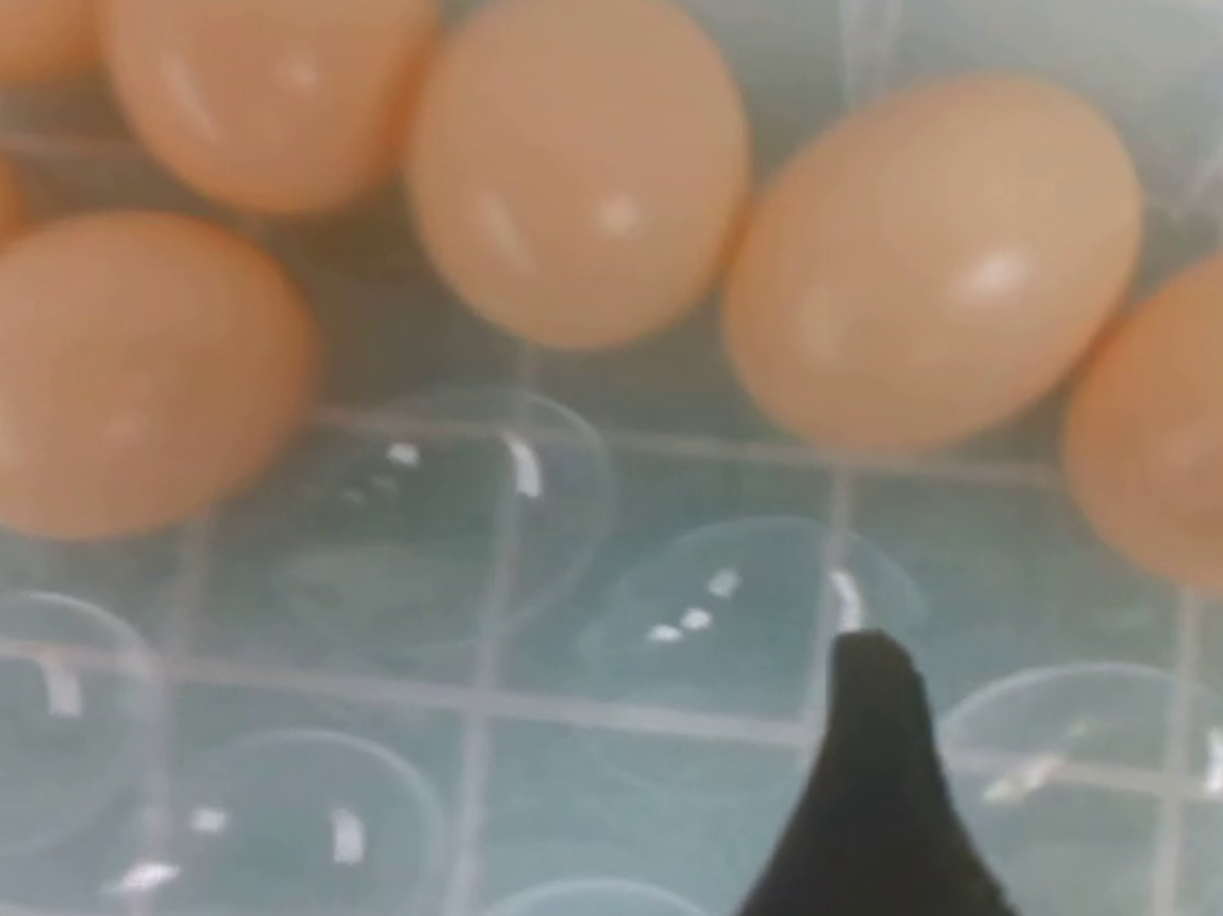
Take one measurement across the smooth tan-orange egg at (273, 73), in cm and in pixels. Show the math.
Actual size: about 4.1 cm
Opposite edges: (110, 73), (420, 73)
Apparent size = 420 - 110 = 310 px
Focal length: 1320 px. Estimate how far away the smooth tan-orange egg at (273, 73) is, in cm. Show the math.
Depth = focal length * actual size / apparent size = 1320 * 4.1 / 310 = 17.5 cm
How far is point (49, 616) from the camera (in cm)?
21.0
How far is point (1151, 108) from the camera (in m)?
0.192
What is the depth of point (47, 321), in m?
0.175
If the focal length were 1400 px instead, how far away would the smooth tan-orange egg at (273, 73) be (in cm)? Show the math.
Depth = focal length * actual size / apparent size = 1400 * 4.1 / 310 = 18.5 cm
